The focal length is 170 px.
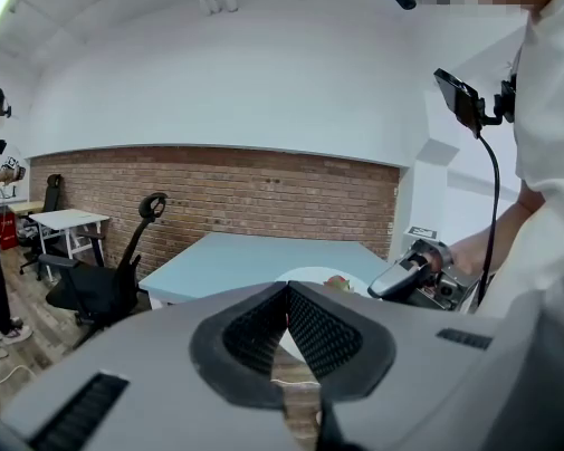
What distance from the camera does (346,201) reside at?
129.8cm

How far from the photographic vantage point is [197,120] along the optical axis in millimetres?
983

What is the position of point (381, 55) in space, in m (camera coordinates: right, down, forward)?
(0.866, -1.441, 0.876)

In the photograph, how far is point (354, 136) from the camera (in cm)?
105.8

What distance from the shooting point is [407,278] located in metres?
0.206

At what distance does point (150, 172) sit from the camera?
1.172m

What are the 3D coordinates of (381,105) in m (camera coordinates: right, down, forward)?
(0.788, -0.924, 0.999)

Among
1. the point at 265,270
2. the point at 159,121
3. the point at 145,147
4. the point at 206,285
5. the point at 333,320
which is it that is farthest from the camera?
the point at 145,147

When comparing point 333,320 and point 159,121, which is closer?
point 333,320

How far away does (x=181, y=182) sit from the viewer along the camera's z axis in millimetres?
1208

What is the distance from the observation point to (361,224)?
4.411 ft

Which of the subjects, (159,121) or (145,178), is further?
(145,178)

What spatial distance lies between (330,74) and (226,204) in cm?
129.5

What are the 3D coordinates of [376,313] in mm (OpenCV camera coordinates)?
(46, 44, 73)

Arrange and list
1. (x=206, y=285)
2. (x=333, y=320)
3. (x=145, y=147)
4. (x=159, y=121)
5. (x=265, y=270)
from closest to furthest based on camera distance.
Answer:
1. (x=333, y=320)
2. (x=206, y=285)
3. (x=265, y=270)
4. (x=159, y=121)
5. (x=145, y=147)

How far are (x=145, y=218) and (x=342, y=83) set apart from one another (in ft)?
5.298

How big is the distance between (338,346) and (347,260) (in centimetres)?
98.7

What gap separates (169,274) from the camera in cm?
65.1

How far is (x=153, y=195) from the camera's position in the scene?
830 millimetres

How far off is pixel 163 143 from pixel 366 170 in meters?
1.615

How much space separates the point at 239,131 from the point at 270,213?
646 millimetres

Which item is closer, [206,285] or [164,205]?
[206,285]

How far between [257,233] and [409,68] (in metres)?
2.033
